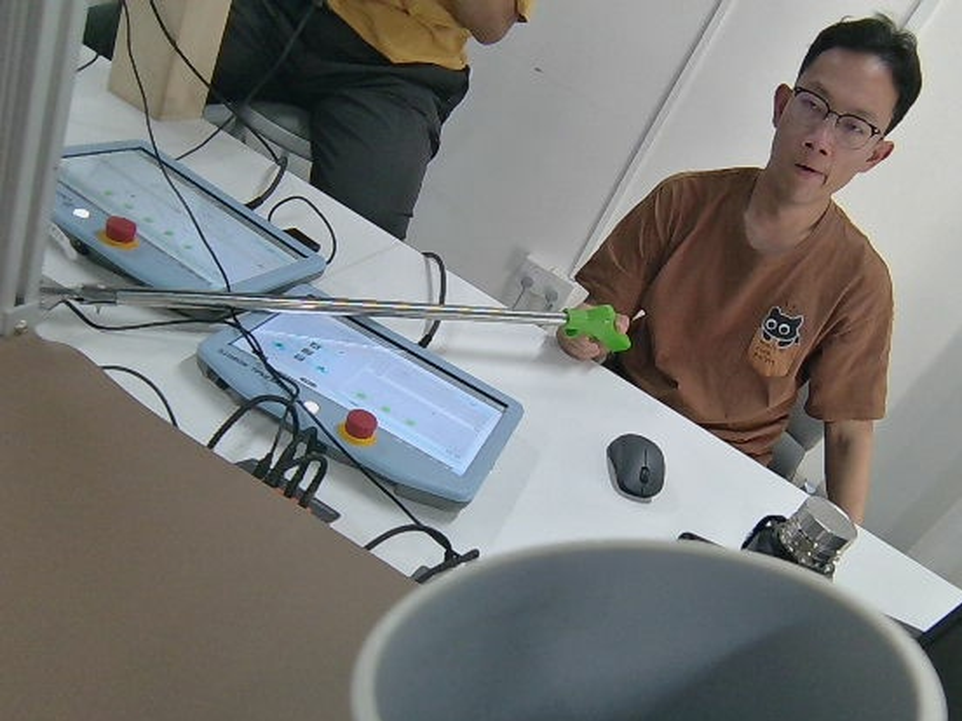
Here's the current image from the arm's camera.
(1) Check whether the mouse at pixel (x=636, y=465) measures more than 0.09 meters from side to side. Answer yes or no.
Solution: No.
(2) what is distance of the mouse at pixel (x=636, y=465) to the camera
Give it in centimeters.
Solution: I'd say 97 centimeters.
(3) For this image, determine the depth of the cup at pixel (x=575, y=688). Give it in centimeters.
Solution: That's 16 centimeters.
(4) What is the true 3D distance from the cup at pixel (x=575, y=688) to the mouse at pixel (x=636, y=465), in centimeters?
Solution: 82 centimeters
